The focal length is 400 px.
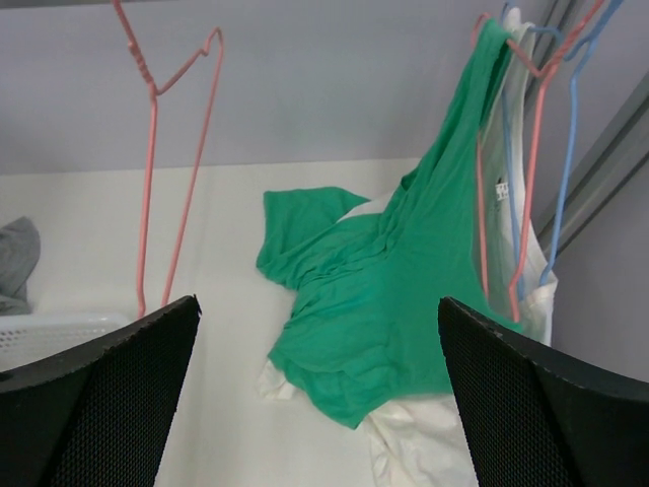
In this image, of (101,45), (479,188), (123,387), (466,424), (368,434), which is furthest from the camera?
(101,45)

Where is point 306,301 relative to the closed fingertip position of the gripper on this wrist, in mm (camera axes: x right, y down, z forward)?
(-22, 60, 431)

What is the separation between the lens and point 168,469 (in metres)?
0.520

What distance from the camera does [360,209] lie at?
688 mm

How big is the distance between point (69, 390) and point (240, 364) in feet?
1.773

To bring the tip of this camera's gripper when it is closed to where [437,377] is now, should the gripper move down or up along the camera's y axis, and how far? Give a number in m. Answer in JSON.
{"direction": "down", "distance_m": 0.101}

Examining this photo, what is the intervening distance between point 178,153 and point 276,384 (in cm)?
48.1

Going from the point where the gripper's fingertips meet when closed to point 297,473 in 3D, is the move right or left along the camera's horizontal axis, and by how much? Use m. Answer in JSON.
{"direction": "left", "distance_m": 0.031}

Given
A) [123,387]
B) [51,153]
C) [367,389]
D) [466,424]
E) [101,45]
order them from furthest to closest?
[51,153], [101,45], [367,389], [466,424], [123,387]

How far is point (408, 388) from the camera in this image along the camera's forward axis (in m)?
0.415

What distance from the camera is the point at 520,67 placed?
1.186ft

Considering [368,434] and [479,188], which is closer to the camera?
[479,188]

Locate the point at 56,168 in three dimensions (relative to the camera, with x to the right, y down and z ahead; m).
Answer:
(-0.539, -0.157, 0.789)

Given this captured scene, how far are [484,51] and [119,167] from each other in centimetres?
70.2

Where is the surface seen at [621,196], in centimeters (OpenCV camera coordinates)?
(28.4, -4.8, 37.5)

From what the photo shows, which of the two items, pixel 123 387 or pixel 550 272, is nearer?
pixel 123 387

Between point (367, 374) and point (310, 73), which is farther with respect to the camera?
point (310, 73)

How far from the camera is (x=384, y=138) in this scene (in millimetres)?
752

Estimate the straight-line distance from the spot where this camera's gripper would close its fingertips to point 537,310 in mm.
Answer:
192

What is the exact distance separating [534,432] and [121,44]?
0.682 metres

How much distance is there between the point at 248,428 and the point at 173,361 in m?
0.472

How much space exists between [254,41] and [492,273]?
471mm

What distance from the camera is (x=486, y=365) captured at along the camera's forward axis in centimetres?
10.8

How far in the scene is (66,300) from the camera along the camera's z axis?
65.3 cm

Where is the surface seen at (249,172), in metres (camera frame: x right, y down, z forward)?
(-0.148, -0.147, 0.788)

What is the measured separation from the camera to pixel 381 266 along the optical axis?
1.929ft

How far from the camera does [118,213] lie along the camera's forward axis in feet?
2.441
